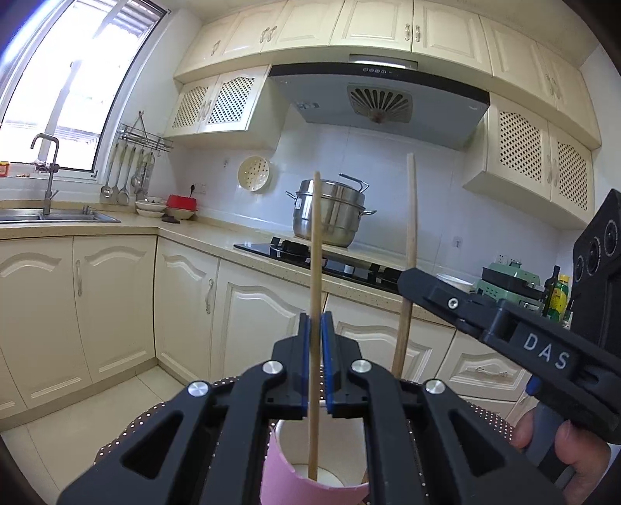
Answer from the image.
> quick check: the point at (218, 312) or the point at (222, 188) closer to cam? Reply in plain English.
Looking at the point at (218, 312) and the point at (222, 188), what sits nearer the lens is the point at (218, 312).
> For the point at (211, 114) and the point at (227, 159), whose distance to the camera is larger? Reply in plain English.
Between the point at (211, 114) and the point at (227, 159), the one lying at greater depth is the point at (227, 159).
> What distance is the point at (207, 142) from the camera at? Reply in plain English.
Relative to the camera, the point at (207, 142) sits at a depth of 1261 mm.
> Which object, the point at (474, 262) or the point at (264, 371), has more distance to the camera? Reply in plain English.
Of the point at (474, 262) and the point at (264, 371), the one farther from the camera is the point at (474, 262).
